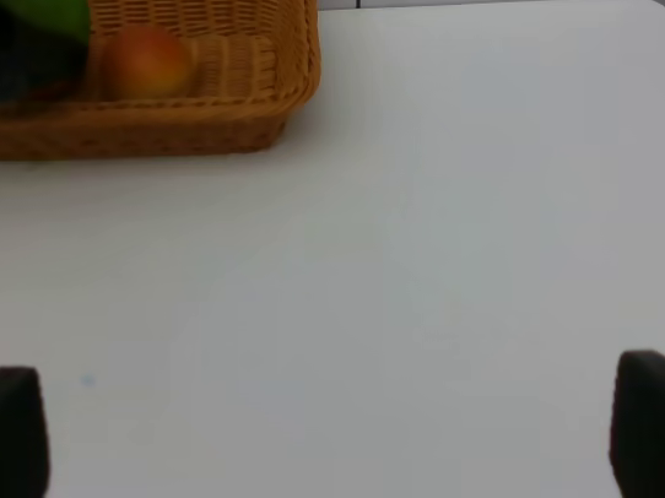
Tell me the along-axis distance from the gripper's tips to the red-yellow peach @ x=144, y=61.
a. 28 cm
b. 41 cm
c. 18 cm
d. 62 cm
b.
What lateral offset do the fingertips have to make up to be aligned with the red-yellow peach @ x=144, y=61?
a. 11 cm left
b. 11 cm right
a.
